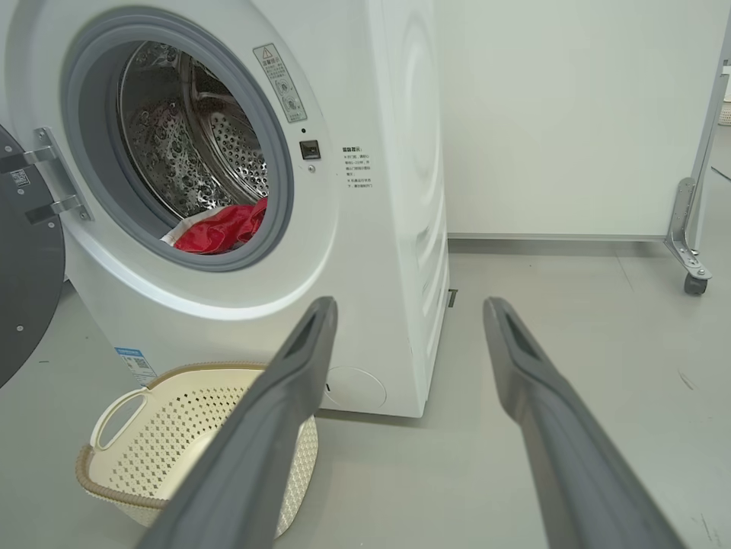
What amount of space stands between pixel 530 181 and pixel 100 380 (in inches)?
46.56

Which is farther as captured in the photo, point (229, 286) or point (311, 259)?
point (229, 286)

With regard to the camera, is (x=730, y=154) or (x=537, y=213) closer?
(x=537, y=213)

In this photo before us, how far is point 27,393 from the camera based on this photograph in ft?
3.001

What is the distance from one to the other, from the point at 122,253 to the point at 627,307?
1032 mm

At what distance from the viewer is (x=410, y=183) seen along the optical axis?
53.2 centimetres

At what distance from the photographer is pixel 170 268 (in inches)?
24.44

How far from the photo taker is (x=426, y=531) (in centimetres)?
48.5

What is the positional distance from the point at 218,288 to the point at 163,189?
199mm

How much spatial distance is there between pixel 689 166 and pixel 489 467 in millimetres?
863

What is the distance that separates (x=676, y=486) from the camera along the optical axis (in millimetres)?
469

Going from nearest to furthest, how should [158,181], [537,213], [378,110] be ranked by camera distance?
[378,110] < [158,181] < [537,213]

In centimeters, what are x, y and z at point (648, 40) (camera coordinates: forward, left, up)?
(76.6, -59.7, 49.9)

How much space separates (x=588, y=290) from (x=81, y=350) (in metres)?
1.360

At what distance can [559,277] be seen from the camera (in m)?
0.981

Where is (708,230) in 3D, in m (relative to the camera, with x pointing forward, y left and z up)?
(1.080, -1.062, 0.140)

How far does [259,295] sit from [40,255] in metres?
0.302

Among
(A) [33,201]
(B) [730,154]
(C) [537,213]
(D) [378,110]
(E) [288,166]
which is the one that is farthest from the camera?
(B) [730,154]

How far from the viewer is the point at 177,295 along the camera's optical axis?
64.5 centimetres

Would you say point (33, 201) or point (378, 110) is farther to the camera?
point (33, 201)

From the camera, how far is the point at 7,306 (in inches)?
20.20

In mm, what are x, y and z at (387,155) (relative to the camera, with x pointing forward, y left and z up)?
(418, -22, 130)

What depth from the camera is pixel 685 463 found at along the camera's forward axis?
19.46 inches
